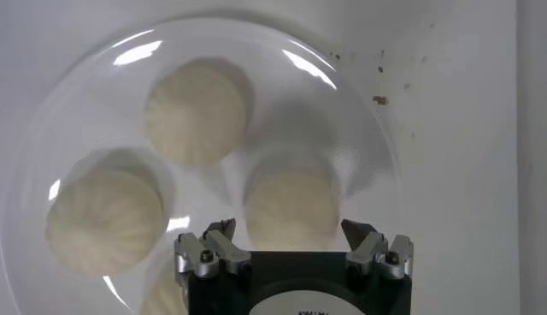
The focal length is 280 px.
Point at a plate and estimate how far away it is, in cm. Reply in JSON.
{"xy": [314, 128], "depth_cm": 25.7}
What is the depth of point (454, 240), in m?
0.280
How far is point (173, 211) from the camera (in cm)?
24.4
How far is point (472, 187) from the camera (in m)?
0.283
